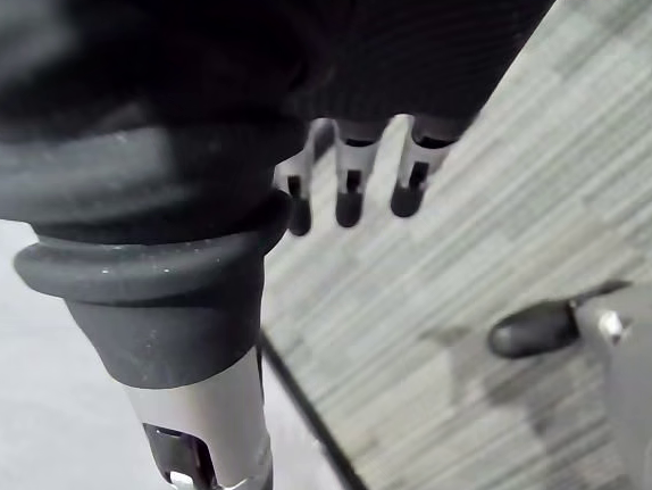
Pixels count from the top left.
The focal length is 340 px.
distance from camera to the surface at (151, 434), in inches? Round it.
Close to 3 in.
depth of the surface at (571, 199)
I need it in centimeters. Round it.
I'd estimate 50 cm.
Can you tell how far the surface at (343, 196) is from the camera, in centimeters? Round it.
It's about 18 cm away.
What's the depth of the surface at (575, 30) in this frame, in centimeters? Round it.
Maybe 54 cm.
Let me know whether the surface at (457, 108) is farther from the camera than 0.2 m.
no
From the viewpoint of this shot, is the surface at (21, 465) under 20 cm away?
no
